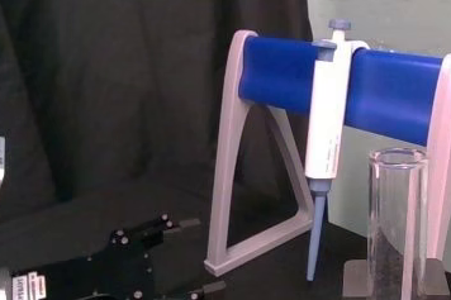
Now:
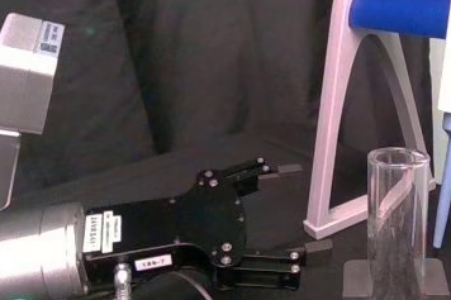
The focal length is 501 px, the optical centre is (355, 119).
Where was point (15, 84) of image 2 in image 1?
out of view
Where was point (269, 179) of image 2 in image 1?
[172, 232]
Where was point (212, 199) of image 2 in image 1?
[124, 254]
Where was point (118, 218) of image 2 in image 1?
[42, 278]
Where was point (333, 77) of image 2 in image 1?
[227, 139]
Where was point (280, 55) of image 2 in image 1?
[181, 102]
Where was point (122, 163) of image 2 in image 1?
[24, 213]
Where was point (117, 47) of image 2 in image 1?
[19, 103]
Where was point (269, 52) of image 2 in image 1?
[170, 101]
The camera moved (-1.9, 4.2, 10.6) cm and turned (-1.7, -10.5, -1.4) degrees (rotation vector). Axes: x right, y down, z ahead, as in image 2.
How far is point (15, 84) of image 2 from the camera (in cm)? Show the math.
Match in image 1: out of view, so can't triangulate
Depth ≈ 21.3 cm
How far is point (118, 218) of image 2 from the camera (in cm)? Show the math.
Match in image 1: (42, 278)
Lens distortion: small
Corrected for the turn = (42, 278) rotated by (1.7, 10.5, 1.4) degrees = (156, 243)
Disparity in x = 156 - 118 = 38 px
Pixels from centre = 156 - 355 = -199 px
Depth = (focal length × move right - pixels from centre × move ahead) / disparity = (501 × (-1.9) - (-199) × 10.6) / 38 = (-951.9 - (-2109.4)) / 38 = 1157.5 / 38 = 30.5 cm
